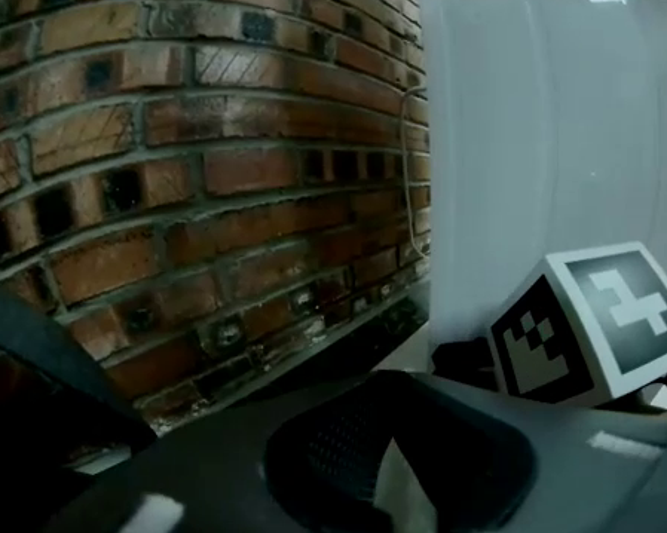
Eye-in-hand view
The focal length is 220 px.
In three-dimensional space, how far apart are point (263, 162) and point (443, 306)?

approx. 0.269 metres

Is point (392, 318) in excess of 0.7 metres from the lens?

nope

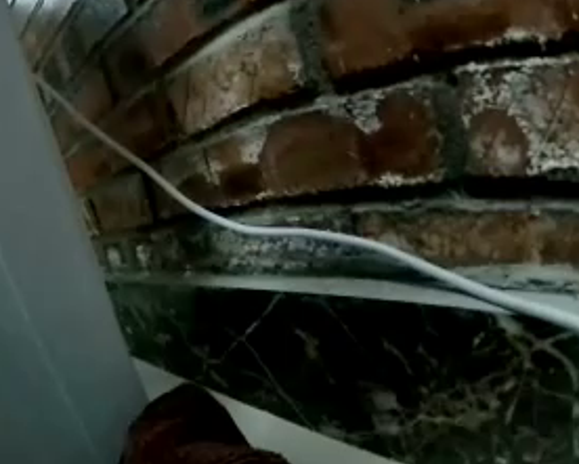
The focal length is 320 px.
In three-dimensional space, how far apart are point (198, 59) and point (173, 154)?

approx. 0.076 metres

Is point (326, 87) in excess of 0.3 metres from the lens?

nope

